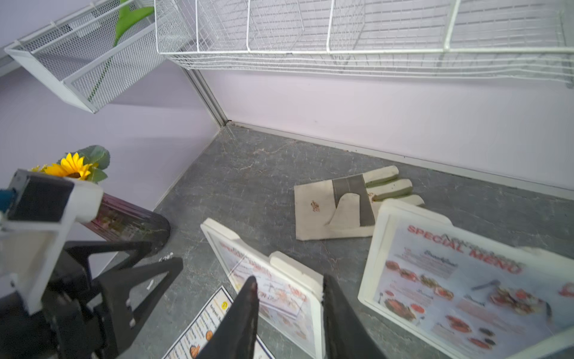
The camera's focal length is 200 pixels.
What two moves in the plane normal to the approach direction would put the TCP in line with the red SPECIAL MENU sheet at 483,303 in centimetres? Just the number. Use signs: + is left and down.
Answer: (-18.9, 10.5)
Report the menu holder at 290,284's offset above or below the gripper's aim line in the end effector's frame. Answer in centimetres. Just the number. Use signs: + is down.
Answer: 8.3
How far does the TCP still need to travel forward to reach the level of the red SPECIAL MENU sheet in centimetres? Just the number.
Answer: 6.2
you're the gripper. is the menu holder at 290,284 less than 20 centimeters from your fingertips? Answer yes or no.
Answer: Yes.
